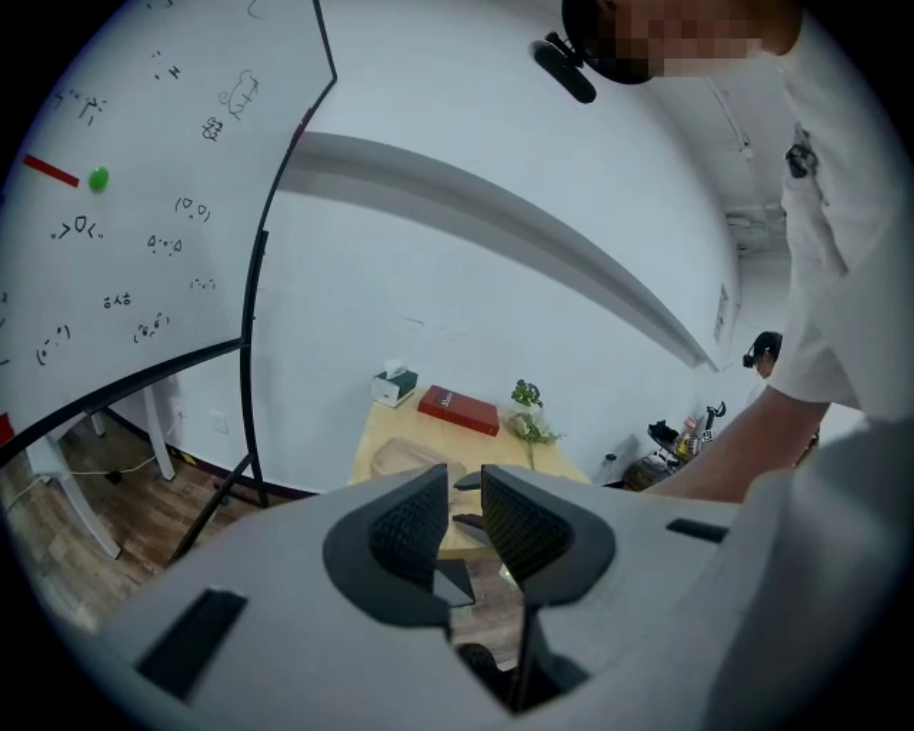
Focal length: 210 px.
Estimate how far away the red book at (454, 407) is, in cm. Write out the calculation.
Physical size: about 23.8 cm
Opposite edges: (424, 397), (497, 422)
Size in the image = sqrt((497 - 424)^2 + (422 - 397)^2) = 77 px
Depth = focal length * physical size / size in the image = 210 * 23.8 / 77 = 64.9 cm
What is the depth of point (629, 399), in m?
1.231
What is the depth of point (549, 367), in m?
0.957
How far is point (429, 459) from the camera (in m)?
0.405
